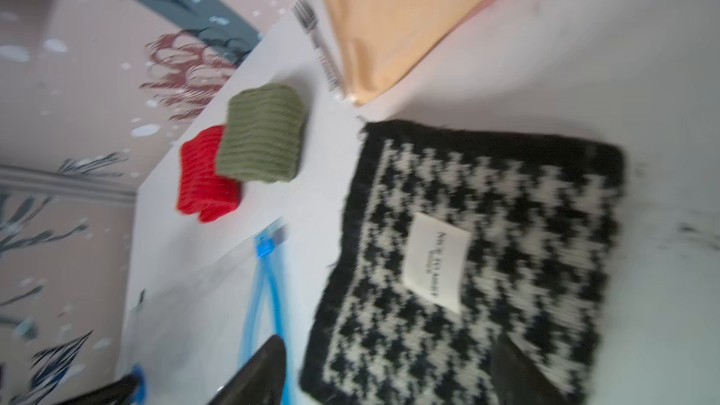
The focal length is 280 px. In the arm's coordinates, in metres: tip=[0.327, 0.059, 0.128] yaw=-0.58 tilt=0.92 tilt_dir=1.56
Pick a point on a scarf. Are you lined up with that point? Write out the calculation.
Scarf: at (481, 244)
Where the gripper would land if lowered straight down: (467, 318)
Gap right in the picture ~ 0.012 m
Gap up in the picture ~ 0.038 m
Picture right, in the arm's axes = (cos(yaw), sin(yaw)) = (cos(-0.58), sin(-0.58)) = (0.836, -0.548)
Picture up, in the arm's axes = (-sin(yaw), cos(yaw)) = (0.548, 0.836)
Move = gap right * picture right + gap up * picture up = 0.012 * (0.836, -0.548) + 0.038 * (0.548, 0.836) = (0.031, 0.025) m
New position = tip + move = (0.327, 0.059) + (0.031, 0.025) = (0.358, 0.084) m
Length of the move = sqrt(0.031**2 + 0.025**2) = 0.040 m
Lined up (within 0.02 m)? 0.040 >= 0.02, so no
